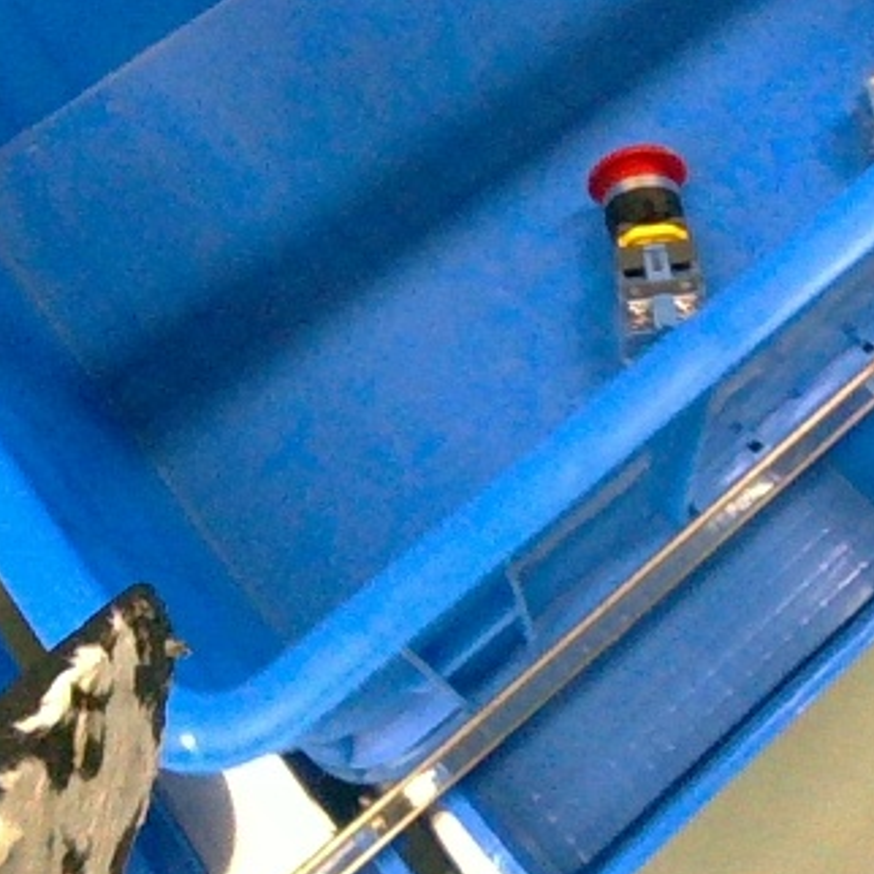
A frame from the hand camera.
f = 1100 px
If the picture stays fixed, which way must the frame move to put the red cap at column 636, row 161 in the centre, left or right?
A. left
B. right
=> B. right
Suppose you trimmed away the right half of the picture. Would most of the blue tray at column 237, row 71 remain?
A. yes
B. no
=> A. yes
